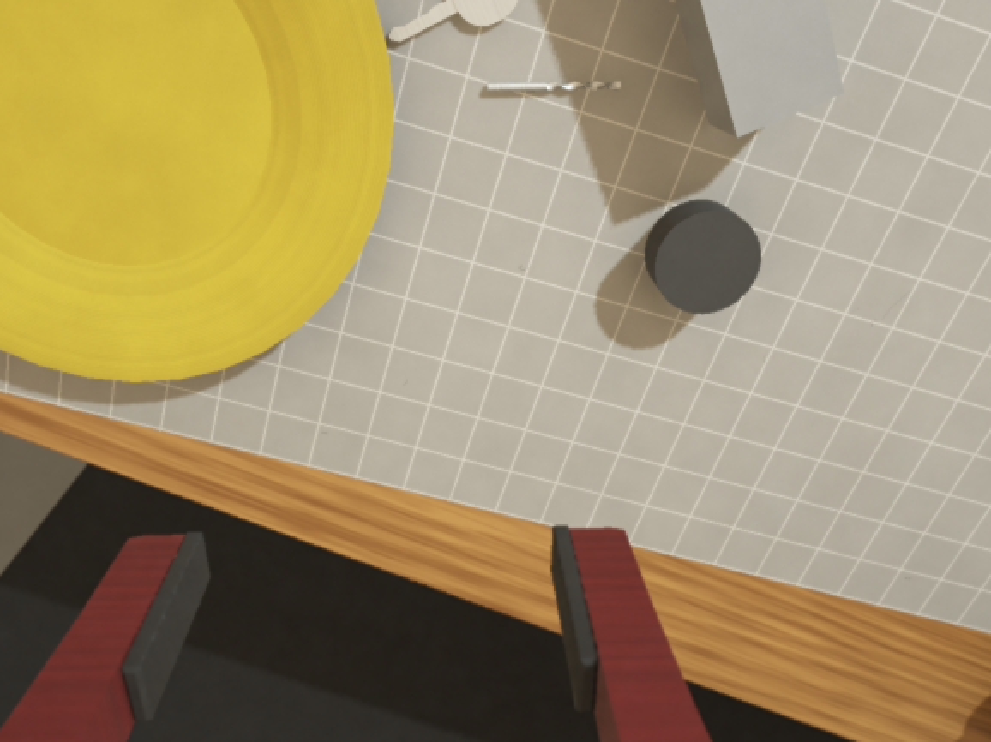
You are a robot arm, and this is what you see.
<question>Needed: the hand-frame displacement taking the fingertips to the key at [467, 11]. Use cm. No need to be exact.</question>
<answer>2 right, 6 up, 28 forward</answer>
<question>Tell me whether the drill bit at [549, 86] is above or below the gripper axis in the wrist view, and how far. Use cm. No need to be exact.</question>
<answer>3 up</answer>
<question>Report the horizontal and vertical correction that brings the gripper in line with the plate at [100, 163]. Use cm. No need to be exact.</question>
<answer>14 left, 0 up</answer>
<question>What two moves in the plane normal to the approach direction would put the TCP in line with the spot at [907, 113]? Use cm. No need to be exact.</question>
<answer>20 right, 2 up</answer>
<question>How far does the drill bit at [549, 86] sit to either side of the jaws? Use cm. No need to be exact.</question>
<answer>5 right</answer>
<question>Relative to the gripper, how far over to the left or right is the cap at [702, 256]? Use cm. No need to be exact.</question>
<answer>12 right</answer>
